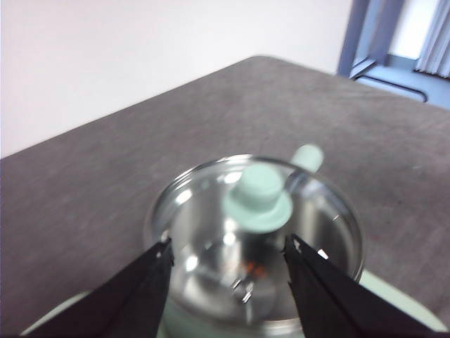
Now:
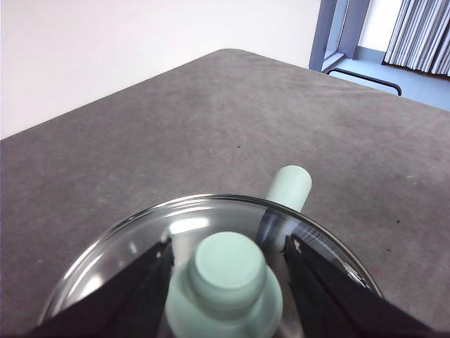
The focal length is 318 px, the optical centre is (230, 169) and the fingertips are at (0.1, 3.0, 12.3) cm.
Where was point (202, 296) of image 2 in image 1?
[245, 194]
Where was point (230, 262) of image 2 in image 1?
[262, 179]
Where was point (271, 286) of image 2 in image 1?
[285, 200]
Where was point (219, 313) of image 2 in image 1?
[254, 205]
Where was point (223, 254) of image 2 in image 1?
[257, 175]
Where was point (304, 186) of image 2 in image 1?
[317, 159]
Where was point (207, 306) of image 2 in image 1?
[247, 201]
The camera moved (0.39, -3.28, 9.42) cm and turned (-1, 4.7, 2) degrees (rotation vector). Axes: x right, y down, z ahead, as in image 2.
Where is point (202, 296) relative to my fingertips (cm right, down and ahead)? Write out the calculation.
Match in image 1: (245, 194)
Lens distortion: small
Corrected for the turn = (245, 194) rotated by (1, -4.7, -2) degrees = (220, 188)
Disparity in y = 188 − 296 = -108 px
Pixels from centre = 188 − 169 = 19 px
Depth = (focal length × move down − pixels from centre × move ahead) / disparity = (318 × (-3.28) − 19 × 9.42) / (-108) = (-1043.04 − 178.98) / (-108) = -1222.02 / (-108) = 11.3 cm
Right of the camera = (x − centre x) × depth / focal length = (202 − 230) × 11.3 / 318 = -1.0 cm
Down from the camera = (y − centre y) × depth / focal length = (296 − 169) × 11.3 / 318 = 4.5 cm
Offset = (right, down, depth) − fingertips = (-1.0, 4.5, 11.3) − (0.1, 3.0, 12.3) = (-1.1, 1.5, -1.0) cm
Would closing now pinch that exact spot? maybe
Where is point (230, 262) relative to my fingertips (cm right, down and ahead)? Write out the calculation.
Match in image 1: (262, 179)
Lens distortion: small
Corrected for the turn = (262, 179) rotated by (1, -4.7, -2) degrees = (236, 173)
Disparity in y = 173 − 262 = -89 px
Pixels from centre = 173 − 169 = 4 px
Depth = (focal length × move down − pixels from centre × move ahead) / disparity = (318 × (-3.28) − 4 × 9.42) / (-89) = (-1043.04 − 37.68) / (-89) = -1080.72 / (-89) = 12.1 cm
Right of the camera = (x − centre x) × depth / focal length = (230 − 230) × 12.1 / 318 = 0.0 cm
Down from the camera = (y − centre y) × depth / focal length = (262 − 169) × 12.1 / 318 = 3.5 cm
Offset = (right, down, depth) − fingertips = (0.0, 3.5, 12.1) − (0.1, 3.0, 12.3) = (-0.1, 0.5, -0.2) cm
Would closing now pinch that exact spot? yes
